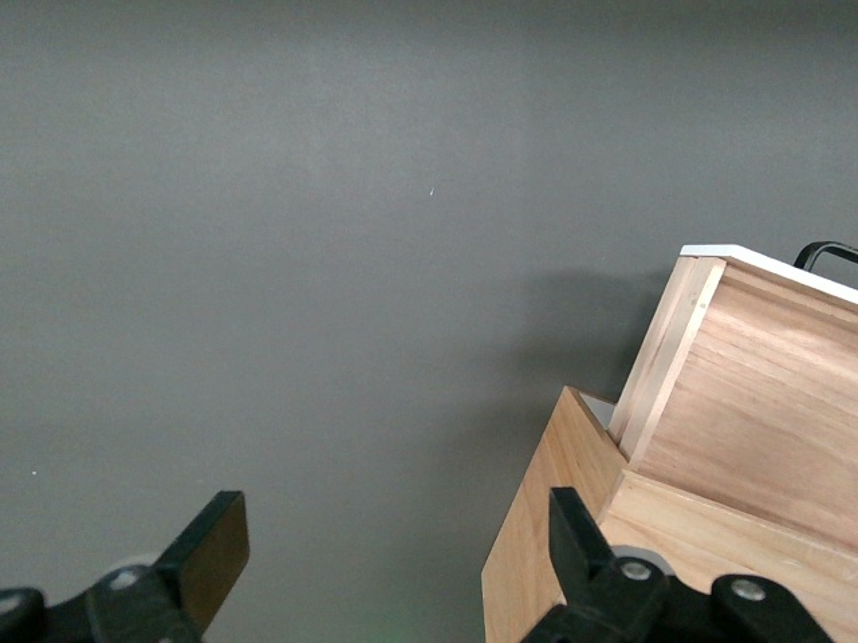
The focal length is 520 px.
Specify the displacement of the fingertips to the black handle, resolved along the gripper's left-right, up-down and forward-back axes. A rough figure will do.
30 centimetres right, then 10 centimetres up, then 24 centimetres forward.
